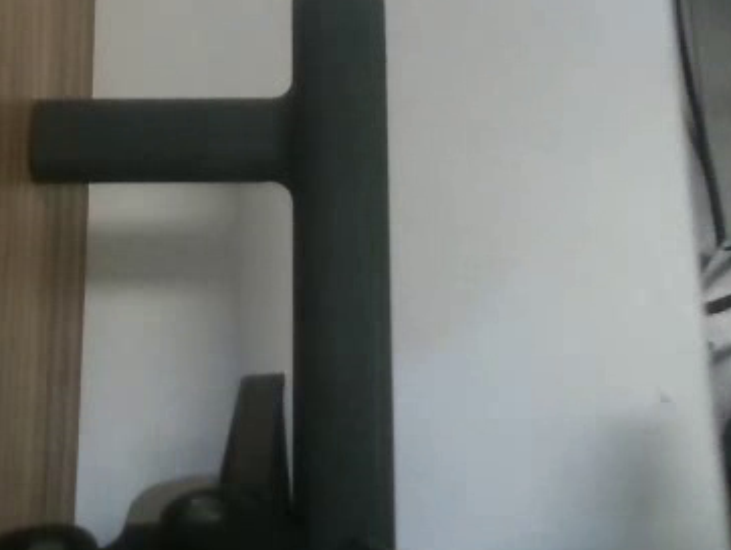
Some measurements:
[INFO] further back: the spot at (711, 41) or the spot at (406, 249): The spot at (711, 41)
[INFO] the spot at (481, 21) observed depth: 27.0 centimeters
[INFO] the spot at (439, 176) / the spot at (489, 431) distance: 5.5 centimeters
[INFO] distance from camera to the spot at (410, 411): 25.6 centimeters
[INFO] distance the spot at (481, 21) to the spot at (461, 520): 10.8 centimeters
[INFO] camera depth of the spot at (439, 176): 26.4 centimeters
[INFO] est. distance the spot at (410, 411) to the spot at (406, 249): 3.4 centimeters
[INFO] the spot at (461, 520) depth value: 25.2 centimeters
